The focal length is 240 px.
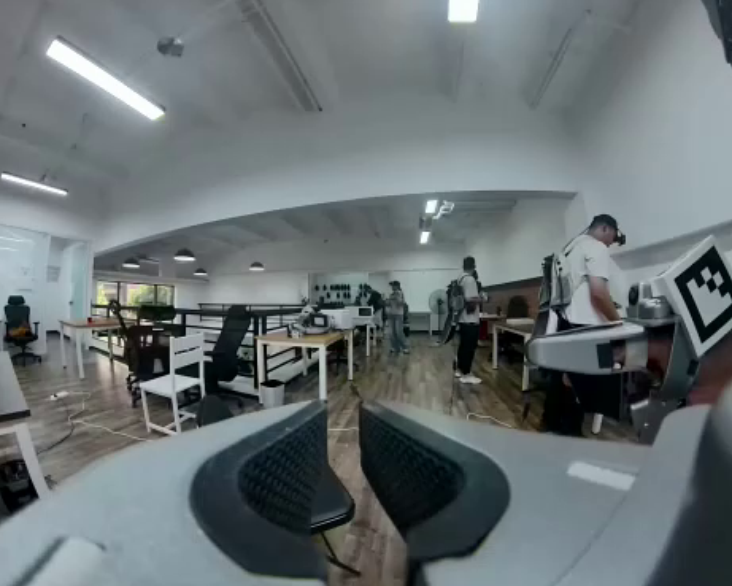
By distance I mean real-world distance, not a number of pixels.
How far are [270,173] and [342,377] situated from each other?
9.685ft

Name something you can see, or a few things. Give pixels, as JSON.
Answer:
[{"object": "chair", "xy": [324, 507]}]

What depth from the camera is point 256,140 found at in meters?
2.636

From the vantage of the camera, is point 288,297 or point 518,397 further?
point 288,297

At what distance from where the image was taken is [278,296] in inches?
214.19

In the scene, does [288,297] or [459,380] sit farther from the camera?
[288,297]

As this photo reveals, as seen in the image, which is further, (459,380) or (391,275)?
(391,275)

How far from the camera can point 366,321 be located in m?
4.869

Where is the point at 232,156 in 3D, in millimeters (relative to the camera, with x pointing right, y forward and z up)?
(-1786, 2694, 1867)

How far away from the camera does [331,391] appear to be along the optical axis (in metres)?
2.879

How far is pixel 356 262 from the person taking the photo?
221.08 inches

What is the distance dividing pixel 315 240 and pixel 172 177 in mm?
3324

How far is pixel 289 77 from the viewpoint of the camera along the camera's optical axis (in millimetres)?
1932

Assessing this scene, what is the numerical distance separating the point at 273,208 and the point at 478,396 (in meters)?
3.324

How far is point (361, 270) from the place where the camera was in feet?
18.271

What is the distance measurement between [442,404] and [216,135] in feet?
15.347

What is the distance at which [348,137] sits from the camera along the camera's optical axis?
2437 millimetres

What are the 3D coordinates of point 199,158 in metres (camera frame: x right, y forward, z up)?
(-2.457, 2.793, 2.026)
